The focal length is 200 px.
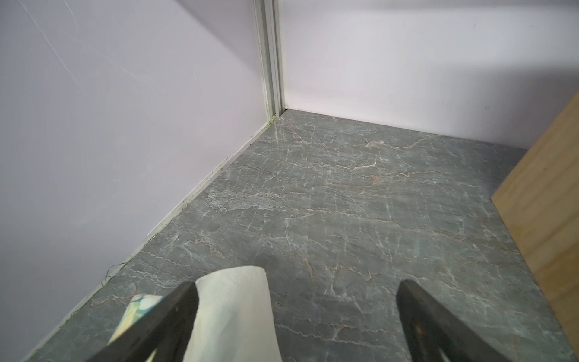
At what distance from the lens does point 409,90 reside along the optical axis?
373 millimetres

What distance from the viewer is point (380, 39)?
0.35m

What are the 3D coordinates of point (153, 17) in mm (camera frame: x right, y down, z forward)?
(-154, -167, 225)

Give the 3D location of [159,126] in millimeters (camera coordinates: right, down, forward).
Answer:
(-166, -60, 252)

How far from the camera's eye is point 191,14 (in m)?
0.27

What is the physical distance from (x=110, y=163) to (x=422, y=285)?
331 mm

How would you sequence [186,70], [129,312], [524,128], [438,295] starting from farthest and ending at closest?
[524,128]
[186,70]
[438,295]
[129,312]

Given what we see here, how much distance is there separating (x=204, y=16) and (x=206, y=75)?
0.235 ft

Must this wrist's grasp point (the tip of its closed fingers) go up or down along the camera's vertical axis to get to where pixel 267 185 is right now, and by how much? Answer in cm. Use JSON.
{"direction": "up", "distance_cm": 4.1}

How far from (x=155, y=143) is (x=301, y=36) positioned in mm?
321

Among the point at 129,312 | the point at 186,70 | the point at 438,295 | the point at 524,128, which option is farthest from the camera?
the point at 524,128

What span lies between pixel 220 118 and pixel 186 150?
0.08 meters

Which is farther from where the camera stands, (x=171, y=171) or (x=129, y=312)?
(x=171, y=171)

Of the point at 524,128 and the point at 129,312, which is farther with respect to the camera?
the point at 524,128

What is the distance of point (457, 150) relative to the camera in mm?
330

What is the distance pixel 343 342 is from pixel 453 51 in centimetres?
40.9

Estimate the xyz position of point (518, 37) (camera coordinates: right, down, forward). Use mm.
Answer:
(319, -185, 285)

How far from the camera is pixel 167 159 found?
267mm

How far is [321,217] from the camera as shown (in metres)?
0.25

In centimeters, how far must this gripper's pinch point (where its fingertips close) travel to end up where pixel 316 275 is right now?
11.6

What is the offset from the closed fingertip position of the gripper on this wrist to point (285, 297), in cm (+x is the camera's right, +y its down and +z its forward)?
(-0.6, 5.3, 9.4)

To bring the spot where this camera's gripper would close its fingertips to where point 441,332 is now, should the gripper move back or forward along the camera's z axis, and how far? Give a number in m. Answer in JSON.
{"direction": "back", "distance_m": 0.027}

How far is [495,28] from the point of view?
289 millimetres

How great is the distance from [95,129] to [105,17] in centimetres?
9.7

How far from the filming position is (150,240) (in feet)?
0.81

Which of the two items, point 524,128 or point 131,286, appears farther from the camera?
point 524,128

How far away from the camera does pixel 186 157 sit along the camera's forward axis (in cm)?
29.3
